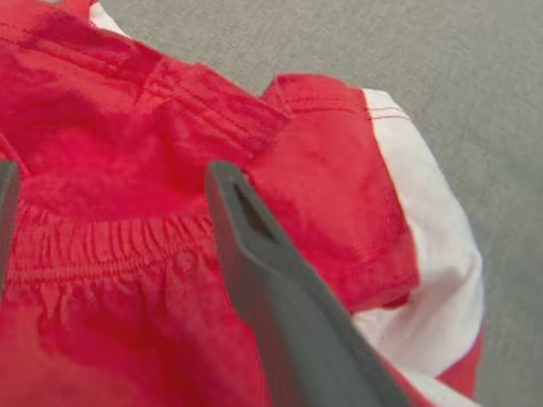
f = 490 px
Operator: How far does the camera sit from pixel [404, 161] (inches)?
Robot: ~8.1 in.
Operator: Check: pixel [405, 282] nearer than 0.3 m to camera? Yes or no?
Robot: Yes.
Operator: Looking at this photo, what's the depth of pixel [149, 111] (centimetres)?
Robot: ~17.9 cm.
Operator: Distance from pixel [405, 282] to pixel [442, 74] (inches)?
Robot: ~5.9 in.
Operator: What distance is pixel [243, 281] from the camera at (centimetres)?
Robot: ~8.6 cm.
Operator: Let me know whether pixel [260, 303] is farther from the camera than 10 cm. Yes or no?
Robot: No.
